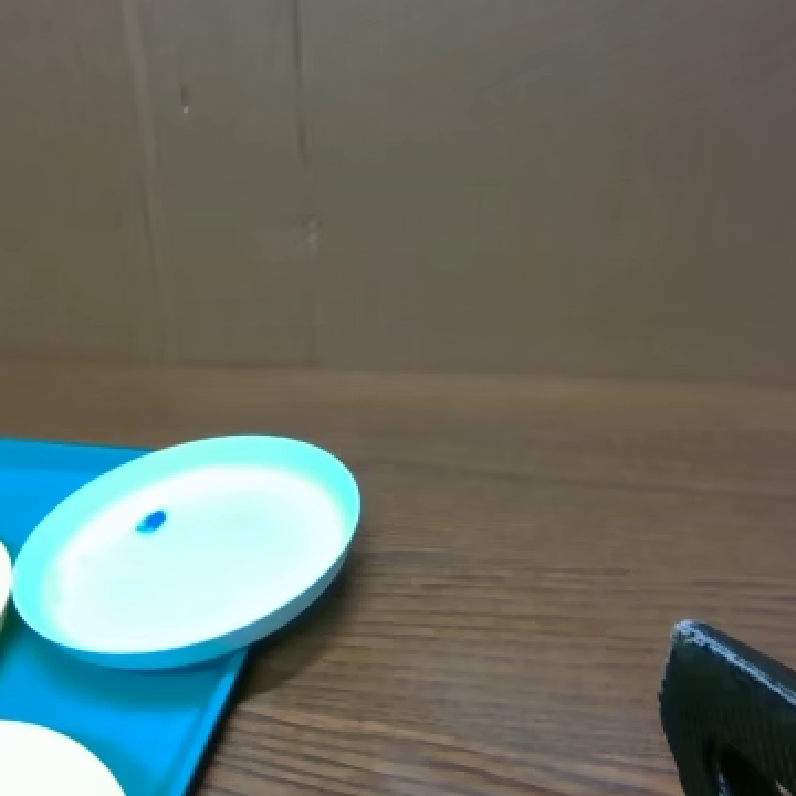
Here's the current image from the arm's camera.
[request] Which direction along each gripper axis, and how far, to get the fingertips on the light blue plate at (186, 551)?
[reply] 7.5 cm left, then 17.7 cm down, then 25.9 cm forward
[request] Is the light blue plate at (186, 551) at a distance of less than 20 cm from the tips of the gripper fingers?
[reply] no
